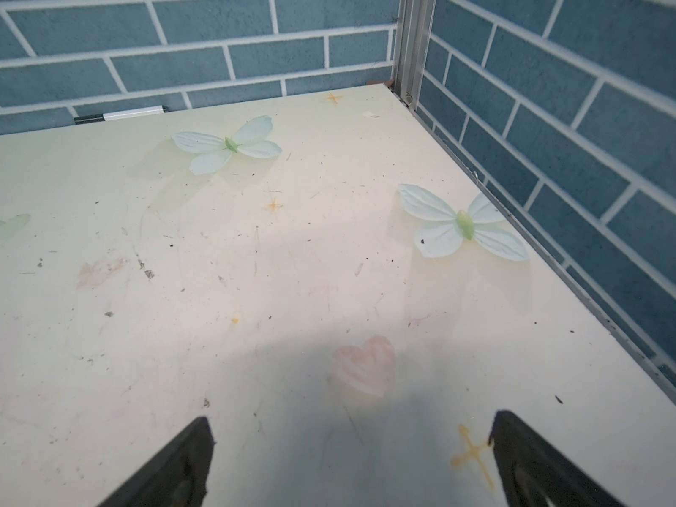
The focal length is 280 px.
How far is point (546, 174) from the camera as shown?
259 millimetres

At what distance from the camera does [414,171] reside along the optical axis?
27.8 cm

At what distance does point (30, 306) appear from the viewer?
7.38 inches

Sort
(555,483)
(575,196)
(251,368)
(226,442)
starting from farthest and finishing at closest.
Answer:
(575,196) > (251,368) > (226,442) > (555,483)

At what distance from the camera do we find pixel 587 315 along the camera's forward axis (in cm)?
18.5

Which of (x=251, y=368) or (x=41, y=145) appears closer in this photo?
(x=251, y=368)

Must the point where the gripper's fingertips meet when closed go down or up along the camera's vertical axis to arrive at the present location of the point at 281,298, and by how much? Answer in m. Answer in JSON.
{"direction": "up", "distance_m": 0.024}

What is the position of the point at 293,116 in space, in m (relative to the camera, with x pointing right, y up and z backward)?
(-0.053, 0.154, -0.349)

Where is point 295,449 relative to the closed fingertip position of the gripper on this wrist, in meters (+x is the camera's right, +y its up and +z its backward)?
(-0.023, -0.038, -0.046)

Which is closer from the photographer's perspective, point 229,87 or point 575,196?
point 575,196

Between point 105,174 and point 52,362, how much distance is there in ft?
0.581

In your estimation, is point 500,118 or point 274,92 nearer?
point 500,118

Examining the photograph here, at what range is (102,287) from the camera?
0.196 meters

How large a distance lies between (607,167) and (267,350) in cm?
27.2

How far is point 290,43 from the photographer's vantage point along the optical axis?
35.0 cm

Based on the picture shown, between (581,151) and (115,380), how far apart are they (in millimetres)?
355

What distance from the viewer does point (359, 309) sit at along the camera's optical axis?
187 millimetres

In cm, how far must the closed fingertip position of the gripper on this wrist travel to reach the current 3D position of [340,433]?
6.0

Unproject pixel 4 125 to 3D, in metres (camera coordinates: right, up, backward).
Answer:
(-0.364, 0.130, -0.320)

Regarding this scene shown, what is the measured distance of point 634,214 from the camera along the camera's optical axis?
0.201 meters

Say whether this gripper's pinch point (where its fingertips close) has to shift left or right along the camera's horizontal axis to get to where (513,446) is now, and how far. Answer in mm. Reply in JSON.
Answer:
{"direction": "right", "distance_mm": 48}

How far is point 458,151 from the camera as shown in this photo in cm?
37.1

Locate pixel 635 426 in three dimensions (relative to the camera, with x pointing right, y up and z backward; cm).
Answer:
(15.8, -8.6, -14.7)

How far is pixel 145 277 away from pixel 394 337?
17.4 centimetres

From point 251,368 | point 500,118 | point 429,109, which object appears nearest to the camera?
point 251,368

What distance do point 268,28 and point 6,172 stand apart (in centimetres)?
29.5

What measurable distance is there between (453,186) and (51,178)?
1.227ft
